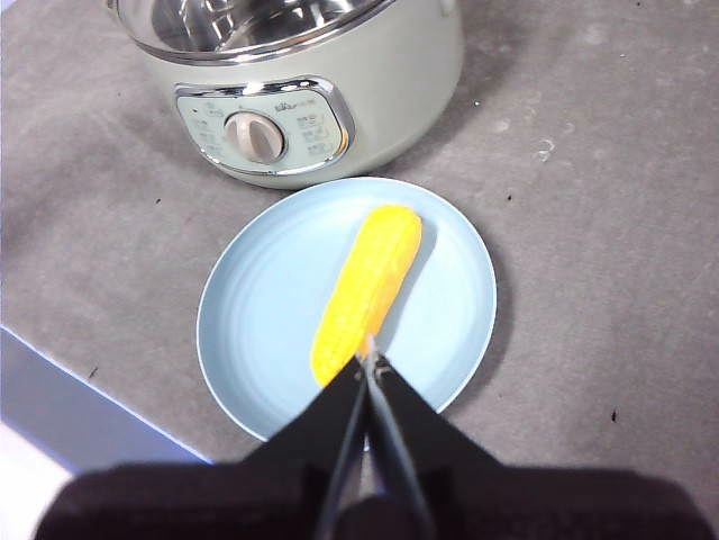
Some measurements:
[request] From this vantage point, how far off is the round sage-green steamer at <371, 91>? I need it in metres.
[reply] 0.333 m
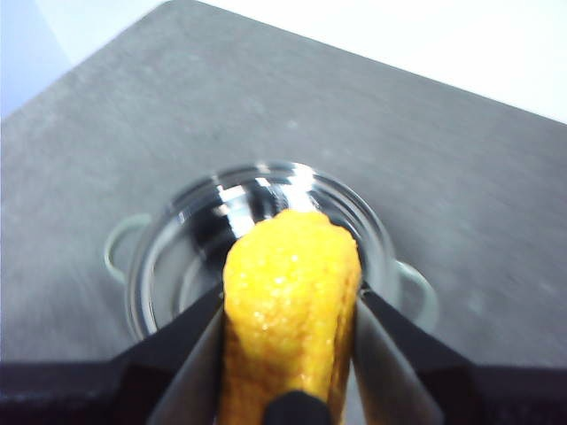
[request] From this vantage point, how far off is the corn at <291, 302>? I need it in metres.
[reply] 0.096 m
